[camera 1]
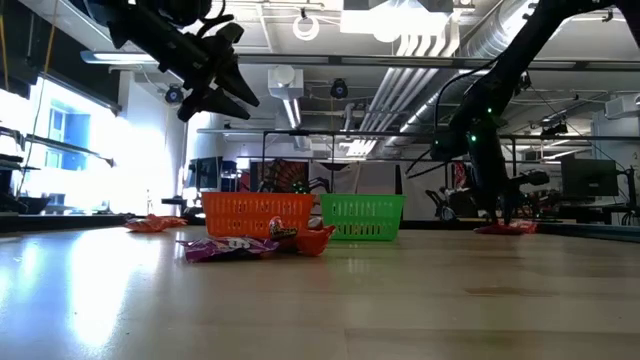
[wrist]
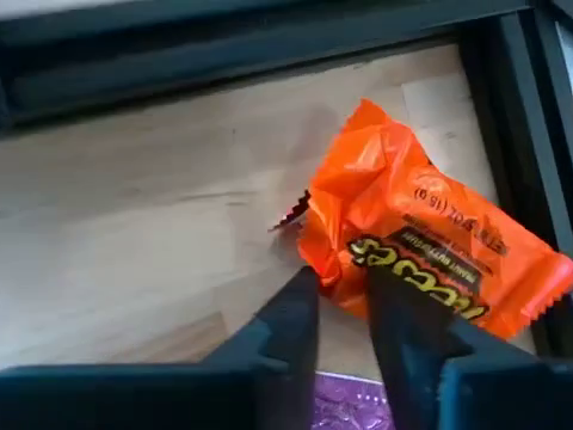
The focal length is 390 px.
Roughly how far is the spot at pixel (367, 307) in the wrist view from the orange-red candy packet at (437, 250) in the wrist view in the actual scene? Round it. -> 1 inch
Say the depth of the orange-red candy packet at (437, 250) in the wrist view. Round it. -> 4 inches
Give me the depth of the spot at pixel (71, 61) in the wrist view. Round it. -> 4 inches
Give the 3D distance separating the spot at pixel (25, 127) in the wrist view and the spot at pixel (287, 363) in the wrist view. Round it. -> 4 inches
